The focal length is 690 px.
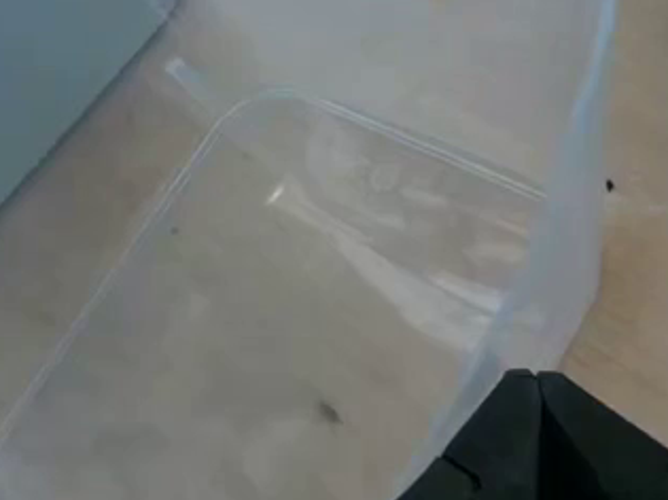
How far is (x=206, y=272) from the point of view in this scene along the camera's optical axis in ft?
0.648

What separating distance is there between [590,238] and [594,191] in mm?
12

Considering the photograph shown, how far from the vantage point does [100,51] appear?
0.236 meters

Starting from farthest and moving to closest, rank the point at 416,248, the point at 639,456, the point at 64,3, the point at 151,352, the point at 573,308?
the point at 64,3, the point at 151,352, the point at 416,248, the point at 573,308, the point at 639,456

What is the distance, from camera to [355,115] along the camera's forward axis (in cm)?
19.5

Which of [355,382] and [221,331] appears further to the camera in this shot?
[221,331]

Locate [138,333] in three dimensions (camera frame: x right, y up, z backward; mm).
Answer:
(-52, -23, -200)

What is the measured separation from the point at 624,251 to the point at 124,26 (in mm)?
173

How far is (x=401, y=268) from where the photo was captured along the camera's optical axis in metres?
0.170

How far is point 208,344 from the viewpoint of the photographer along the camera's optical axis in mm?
188

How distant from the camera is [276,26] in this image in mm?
222

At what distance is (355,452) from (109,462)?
2.74 inches

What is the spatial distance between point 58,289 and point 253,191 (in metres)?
0.067

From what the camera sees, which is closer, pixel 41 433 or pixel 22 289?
pixel 41 433

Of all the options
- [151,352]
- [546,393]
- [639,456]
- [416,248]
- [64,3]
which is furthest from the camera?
[64,3]

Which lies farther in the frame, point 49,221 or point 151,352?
point 49,221

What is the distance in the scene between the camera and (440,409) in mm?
152

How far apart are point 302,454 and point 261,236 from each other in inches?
2.39

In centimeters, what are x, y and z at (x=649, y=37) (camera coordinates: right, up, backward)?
(8.1, 5.5, -16.7)

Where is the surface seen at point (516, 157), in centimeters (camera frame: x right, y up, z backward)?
(4.6, 2.3, -16.8)

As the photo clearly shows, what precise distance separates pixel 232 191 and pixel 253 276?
0.029 meters

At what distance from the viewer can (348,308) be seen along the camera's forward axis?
172 mm

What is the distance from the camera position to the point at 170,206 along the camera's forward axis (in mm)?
213
